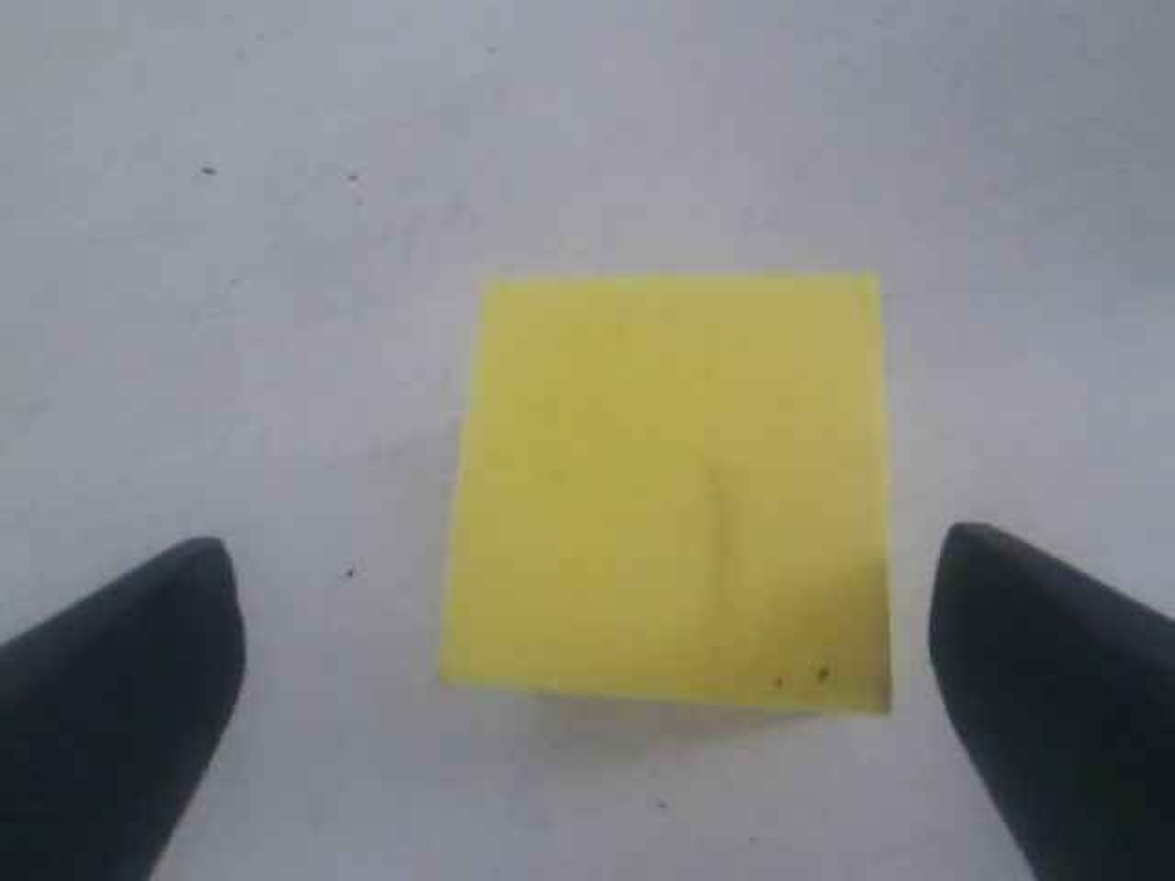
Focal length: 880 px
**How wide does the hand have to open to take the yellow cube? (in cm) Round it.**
It measures about 6 cm.

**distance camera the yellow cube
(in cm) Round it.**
I'd say 12 cm.

